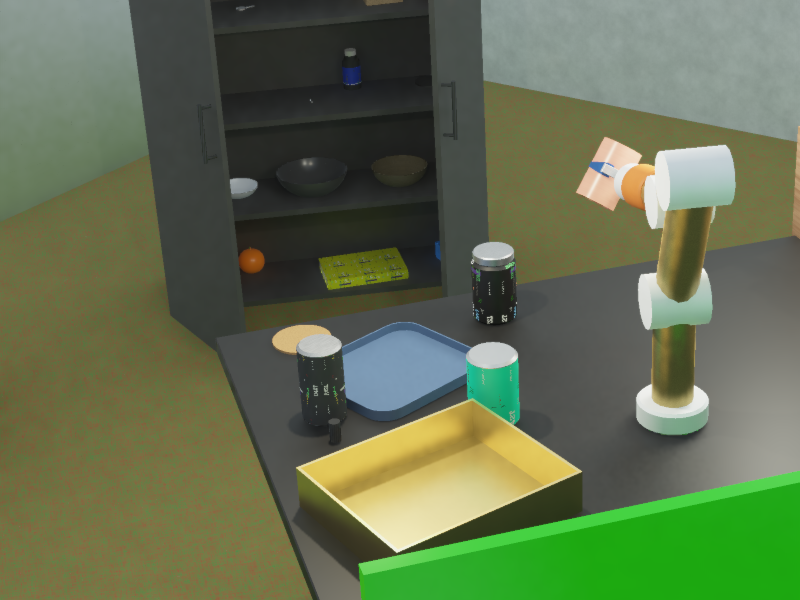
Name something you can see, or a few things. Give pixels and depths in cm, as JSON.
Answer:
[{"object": "tray", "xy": [401, 370], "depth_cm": 253.1}, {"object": "can", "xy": [494, 378], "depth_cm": 231.9}]

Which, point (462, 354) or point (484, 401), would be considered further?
point (462, 354)

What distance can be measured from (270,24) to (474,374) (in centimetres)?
207.0

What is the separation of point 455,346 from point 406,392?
150mm

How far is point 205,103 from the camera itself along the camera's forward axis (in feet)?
12.79

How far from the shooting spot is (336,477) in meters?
2.23

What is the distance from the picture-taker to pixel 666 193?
2095 mm

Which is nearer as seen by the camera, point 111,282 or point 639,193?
point 639,193

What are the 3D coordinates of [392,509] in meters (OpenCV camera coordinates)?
(-0.010, 0.280, 2.194)

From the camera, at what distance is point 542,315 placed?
2.67 metres

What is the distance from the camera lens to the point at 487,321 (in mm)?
2647

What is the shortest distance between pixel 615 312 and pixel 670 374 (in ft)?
1.24

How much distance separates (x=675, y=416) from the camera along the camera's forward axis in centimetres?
230.9

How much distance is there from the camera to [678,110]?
561.7 centimetres

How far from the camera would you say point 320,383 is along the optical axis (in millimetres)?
2364

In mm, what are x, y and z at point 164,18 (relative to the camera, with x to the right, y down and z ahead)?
(-566, -676, 3952)

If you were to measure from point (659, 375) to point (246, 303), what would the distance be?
2.35 metres

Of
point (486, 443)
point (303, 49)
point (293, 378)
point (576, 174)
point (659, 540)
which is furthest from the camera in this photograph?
point (576, 174)
